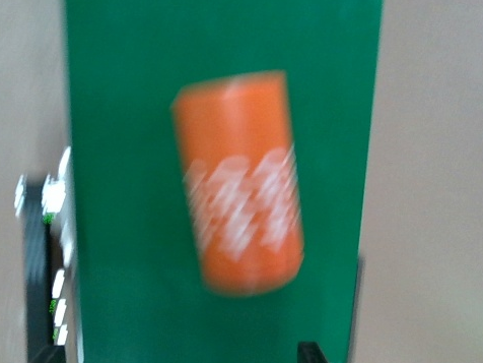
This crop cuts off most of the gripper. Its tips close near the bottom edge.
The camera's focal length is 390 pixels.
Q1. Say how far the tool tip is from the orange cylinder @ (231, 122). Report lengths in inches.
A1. About 3.8 in

